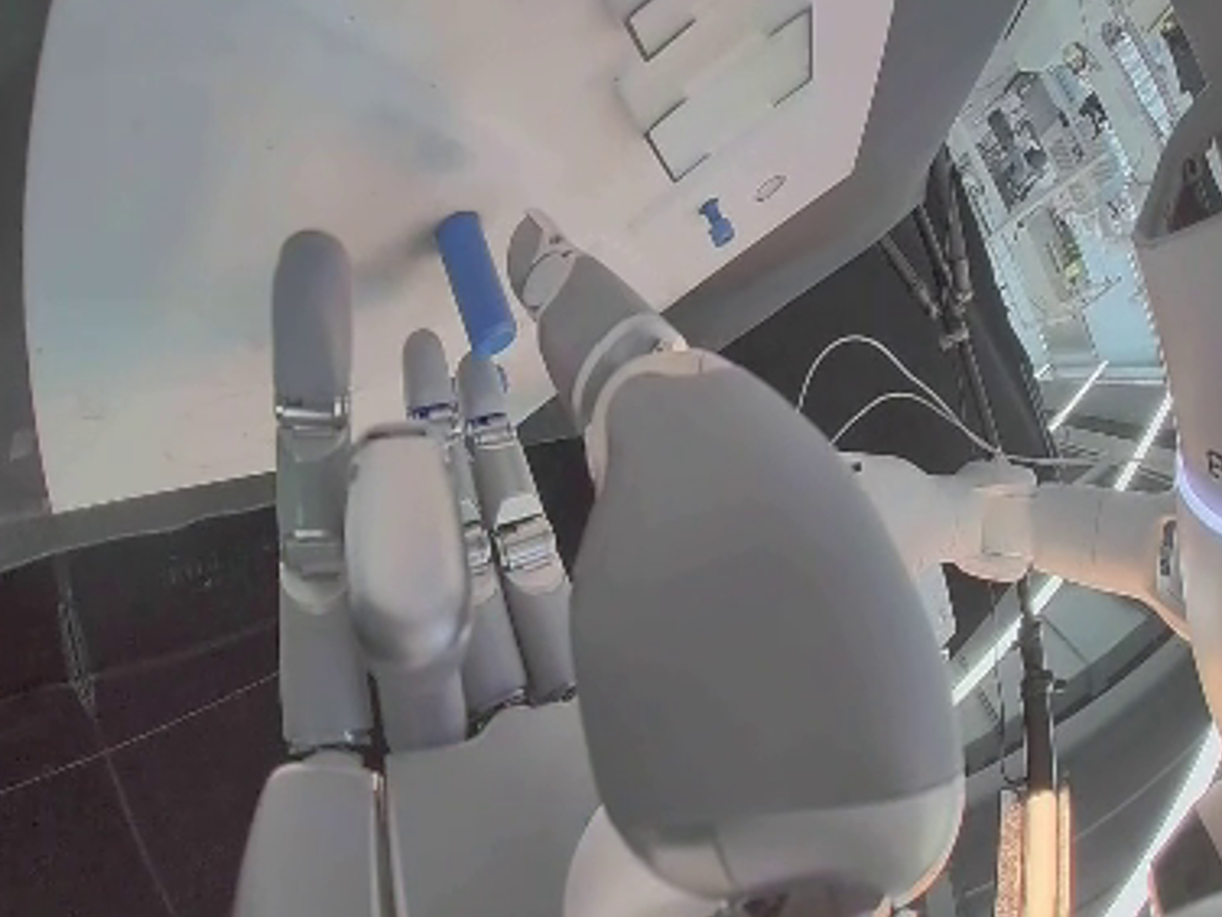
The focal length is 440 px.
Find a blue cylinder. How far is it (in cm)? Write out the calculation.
Pixel: (479, 291)
Endpoints: (453, 215), (499, 354)
Apparent size = sqrt((499 - 453)^2 + (354 - 215)^2) = 146 px
Physical size: about 4.4 cm
Depth = focal length * physical size / apparent size = 440 * 4.4 / 146 = 13.3 cm
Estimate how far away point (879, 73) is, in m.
0.19
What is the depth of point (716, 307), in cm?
48.8
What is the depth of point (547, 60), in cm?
11.1
